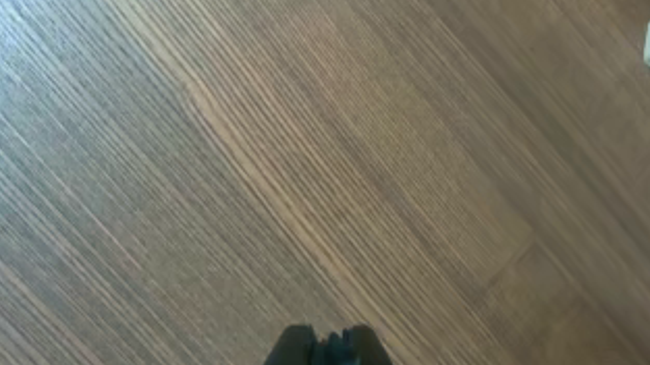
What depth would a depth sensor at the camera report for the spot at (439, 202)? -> 32.7 centimeters
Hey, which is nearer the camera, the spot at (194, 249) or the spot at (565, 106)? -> the spot at (194, 249)
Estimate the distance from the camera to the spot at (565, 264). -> 34.7 centimeters
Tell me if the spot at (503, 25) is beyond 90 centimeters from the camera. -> no
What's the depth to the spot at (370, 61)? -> 32.6 centimeters
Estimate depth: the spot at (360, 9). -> 32.8 centimeters
